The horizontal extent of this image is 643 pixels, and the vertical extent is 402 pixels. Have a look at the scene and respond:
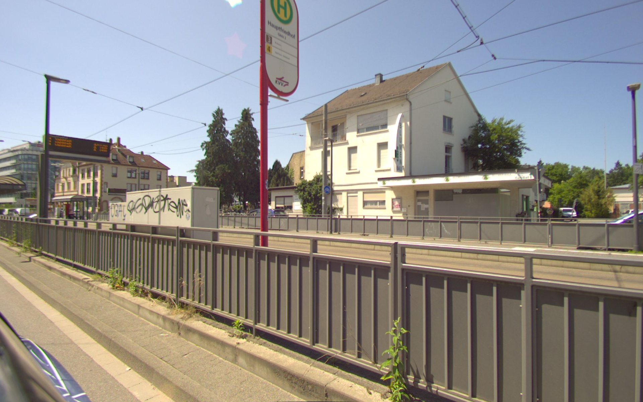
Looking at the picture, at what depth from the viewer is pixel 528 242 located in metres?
11.2

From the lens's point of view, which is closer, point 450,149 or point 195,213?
point 195,213

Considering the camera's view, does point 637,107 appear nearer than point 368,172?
Yes

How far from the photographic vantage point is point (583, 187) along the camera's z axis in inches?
2369

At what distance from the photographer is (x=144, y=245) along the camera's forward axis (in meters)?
4.51

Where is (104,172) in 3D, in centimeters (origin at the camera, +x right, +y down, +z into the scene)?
(-4543, -580, 7166)

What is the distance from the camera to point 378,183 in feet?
81.6

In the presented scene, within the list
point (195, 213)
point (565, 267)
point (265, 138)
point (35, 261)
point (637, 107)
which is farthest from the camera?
point (637, 107)

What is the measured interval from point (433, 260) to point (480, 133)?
74.6 feet

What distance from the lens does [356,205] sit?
2889cm

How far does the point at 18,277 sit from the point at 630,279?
12494 millimetres

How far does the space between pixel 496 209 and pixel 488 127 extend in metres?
11.9

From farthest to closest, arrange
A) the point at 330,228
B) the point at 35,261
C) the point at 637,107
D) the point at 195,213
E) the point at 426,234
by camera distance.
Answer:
the point at 330,228 → the point at 426,234 → the point at 637,107 → the point at 35,261 → the point at 195,213

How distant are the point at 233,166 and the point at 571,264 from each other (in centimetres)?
4642

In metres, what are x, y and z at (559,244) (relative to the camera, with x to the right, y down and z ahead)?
(7.77, 1.38, 10.69)

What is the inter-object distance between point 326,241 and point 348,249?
3.74 ft

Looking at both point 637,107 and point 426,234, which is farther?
point 426,234

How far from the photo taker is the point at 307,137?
107 ft

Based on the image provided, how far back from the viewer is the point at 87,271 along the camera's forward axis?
6352 mm

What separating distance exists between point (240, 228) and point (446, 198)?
22987mm

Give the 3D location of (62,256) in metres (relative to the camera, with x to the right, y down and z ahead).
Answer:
(-5.50, 1.19, 7.23)

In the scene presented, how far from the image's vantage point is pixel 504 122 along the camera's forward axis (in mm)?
30441

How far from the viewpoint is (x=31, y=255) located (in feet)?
28.9
